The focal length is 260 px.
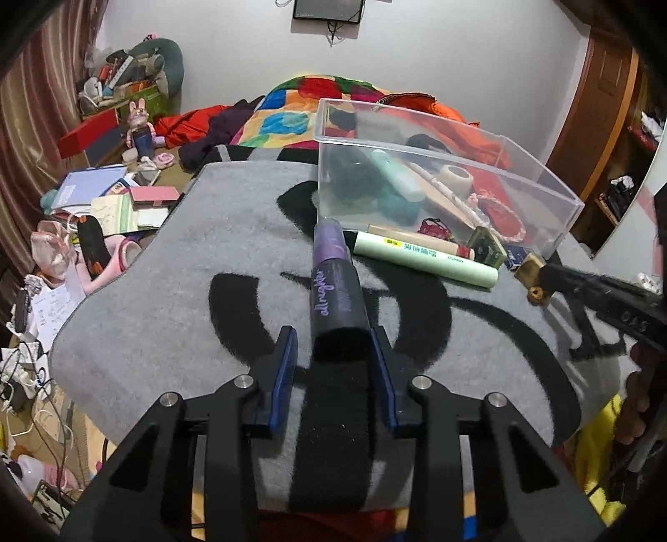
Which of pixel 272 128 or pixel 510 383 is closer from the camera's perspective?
pixel 510 383

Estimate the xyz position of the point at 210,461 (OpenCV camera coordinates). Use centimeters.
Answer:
(-3.0, 4.6, 4.3)

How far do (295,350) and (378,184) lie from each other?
0.115 m

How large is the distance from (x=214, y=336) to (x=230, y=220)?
99 mm

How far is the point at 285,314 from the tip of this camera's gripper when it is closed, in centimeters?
2.9

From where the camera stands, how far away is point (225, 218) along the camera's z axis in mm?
188

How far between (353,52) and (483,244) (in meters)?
1.713

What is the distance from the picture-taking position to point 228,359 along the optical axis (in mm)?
113

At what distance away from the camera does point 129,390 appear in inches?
3.51

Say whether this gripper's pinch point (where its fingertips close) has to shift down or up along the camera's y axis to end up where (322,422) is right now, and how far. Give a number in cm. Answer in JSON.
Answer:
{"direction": "down", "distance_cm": 3.1}

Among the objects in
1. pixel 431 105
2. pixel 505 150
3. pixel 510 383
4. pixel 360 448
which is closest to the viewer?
pixel 360 448

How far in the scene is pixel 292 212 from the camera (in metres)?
0.196

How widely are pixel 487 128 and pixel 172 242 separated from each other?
2.250 m

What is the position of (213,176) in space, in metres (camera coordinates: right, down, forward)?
(-0.124, -0.095, 0.231)

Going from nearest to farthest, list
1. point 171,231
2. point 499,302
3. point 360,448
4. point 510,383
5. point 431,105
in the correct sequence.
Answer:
point 360,448
point 510,383
point 499,302
point 171,231
point 431,105

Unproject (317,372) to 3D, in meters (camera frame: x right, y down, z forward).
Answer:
(-0.008, 0.048, 0.113)

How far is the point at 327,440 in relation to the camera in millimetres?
91

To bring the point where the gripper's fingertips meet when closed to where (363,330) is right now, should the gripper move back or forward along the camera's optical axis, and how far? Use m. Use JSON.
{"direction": "back", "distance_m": 0.024}

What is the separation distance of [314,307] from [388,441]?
73 mm

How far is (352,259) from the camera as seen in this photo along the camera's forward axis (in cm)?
16.8

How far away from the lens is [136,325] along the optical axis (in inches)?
4.58

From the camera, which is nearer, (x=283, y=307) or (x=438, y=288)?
(x=283, y=307)

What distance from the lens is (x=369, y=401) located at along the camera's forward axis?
10.5 centimetres

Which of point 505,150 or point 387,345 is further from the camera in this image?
point 505,150

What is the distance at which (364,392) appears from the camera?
0.108 m

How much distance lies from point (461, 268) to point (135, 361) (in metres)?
0.209

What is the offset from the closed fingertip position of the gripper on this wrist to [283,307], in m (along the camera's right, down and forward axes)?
(-0.028, -0.014, 0.008)
